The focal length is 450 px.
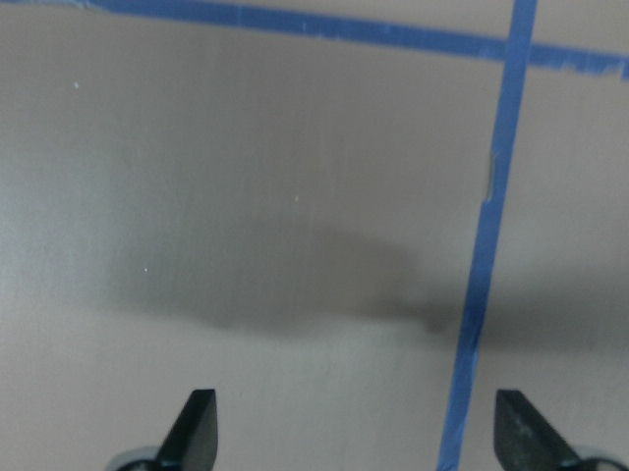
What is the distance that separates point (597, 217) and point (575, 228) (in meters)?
0.01

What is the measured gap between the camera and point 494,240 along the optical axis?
0.20 meters

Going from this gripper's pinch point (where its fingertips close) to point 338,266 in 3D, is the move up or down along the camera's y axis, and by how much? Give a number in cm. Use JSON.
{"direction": "up", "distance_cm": 4.4}

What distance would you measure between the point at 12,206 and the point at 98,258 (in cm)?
4.6

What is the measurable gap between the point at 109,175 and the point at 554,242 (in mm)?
203

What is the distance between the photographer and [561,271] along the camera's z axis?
207mm

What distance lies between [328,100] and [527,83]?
87mm

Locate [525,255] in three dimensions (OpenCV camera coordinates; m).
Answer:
(0.094, 0.009, 0.206)

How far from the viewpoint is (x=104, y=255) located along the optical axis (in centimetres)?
20.7

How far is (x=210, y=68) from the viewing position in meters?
0.20

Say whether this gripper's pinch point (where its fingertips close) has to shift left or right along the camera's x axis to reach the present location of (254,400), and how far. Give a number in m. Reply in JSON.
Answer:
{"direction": "left", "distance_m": 0.042}

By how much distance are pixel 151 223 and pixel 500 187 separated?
6.21 inches

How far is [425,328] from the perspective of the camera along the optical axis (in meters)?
0.21

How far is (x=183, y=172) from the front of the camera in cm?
20.4

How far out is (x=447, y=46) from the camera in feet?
0.65

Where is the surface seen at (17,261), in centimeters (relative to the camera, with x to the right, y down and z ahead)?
(-13.8, 1.2, 20.8)

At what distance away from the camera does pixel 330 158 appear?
0.664ft

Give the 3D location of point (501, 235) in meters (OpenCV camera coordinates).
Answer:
(0.083, 0.000, 0.205)

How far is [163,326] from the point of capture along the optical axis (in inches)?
8.25

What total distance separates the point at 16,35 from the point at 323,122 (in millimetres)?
141

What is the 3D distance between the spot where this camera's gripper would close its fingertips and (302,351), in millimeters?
54

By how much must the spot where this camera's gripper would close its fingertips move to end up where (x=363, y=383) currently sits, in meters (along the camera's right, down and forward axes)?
(0.009, 0.011, 0.051)
